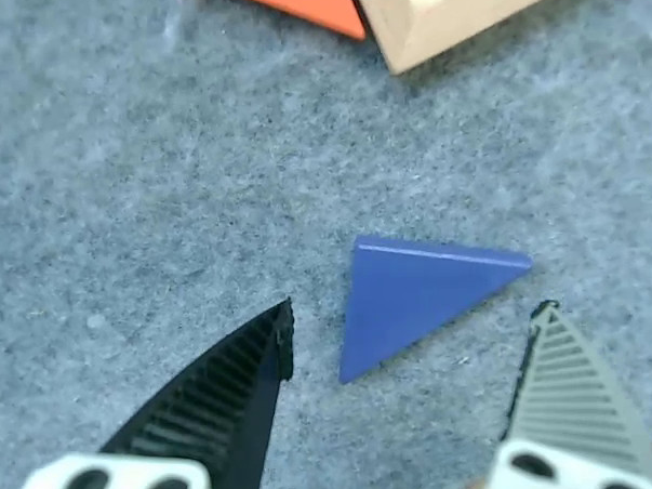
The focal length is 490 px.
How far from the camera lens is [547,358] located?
10.1 cm

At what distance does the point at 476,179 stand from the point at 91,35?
4.16 inches

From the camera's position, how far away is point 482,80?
0.12m

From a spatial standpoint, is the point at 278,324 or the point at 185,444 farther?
the point at 278,324

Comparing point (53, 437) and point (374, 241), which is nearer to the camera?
point (374, 241)

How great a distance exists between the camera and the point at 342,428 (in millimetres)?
166

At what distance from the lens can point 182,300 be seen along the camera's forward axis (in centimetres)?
15.0

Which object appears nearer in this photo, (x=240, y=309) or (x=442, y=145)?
(x=442, y=145)

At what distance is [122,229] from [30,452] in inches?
3.92

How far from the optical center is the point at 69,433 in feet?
0.56

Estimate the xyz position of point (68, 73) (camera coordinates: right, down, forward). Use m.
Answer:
(-0.067, -0.044, 0.126)

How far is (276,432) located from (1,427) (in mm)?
99

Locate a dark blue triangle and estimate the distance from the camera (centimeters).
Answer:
(411, 298), 13.4 centimeters

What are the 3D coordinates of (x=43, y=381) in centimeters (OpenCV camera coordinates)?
(-9.5, 4.6, 16.4)

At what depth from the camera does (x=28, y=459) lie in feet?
0.58

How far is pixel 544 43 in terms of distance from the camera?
119mm

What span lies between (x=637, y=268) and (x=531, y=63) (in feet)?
0.22

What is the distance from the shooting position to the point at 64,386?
0.17m
